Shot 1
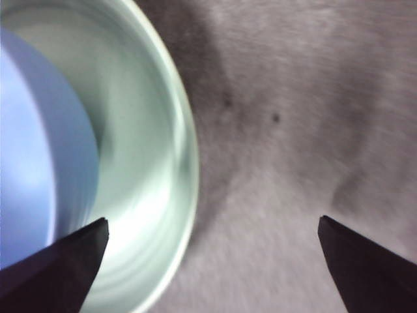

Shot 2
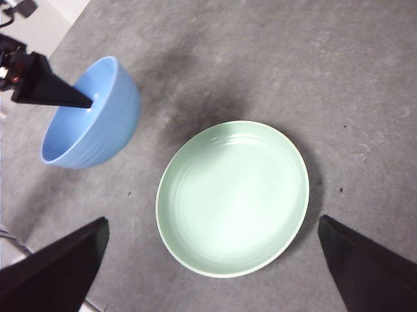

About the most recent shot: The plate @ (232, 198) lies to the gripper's right.
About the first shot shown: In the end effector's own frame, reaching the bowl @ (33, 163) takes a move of 72 mm to the left, 27 mm up and 3 mm forward.
